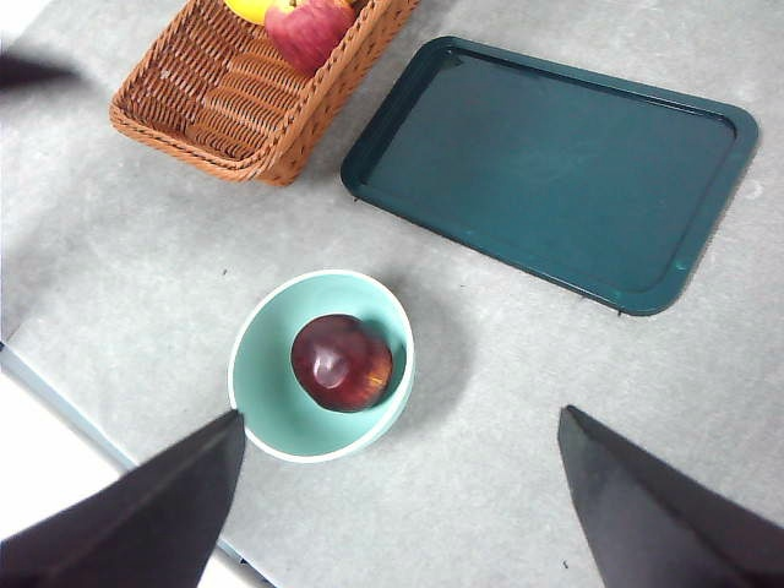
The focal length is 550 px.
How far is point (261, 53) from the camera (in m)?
0.53
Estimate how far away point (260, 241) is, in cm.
45.4
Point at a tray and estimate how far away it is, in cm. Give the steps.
Pixel: (559, 172)
Opposite edges: (393, 87), (716, 226)
Span in the image = √((716 − 393)² + (226 − 87)²) = 352 px
Actual span ≈ 27.0 cm
Distance from the camera = focal length × actual span ÷ span in the image = 550 × 27.0 ÷ 352 = 42.2 cm
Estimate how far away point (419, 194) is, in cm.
42.4
